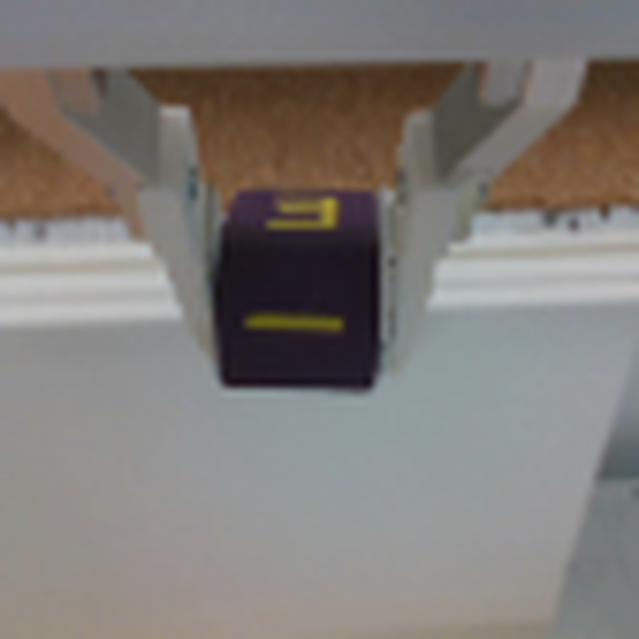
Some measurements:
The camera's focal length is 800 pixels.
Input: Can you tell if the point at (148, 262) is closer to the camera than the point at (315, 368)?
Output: Nope.
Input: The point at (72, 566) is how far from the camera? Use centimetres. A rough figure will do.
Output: 32
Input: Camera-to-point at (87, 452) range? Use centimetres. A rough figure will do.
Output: 28
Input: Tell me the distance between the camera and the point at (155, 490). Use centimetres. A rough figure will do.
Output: 30
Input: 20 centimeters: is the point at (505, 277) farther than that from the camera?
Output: Yep.
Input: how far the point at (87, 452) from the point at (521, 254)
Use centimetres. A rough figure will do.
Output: 17
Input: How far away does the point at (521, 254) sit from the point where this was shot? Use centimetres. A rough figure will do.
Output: 28
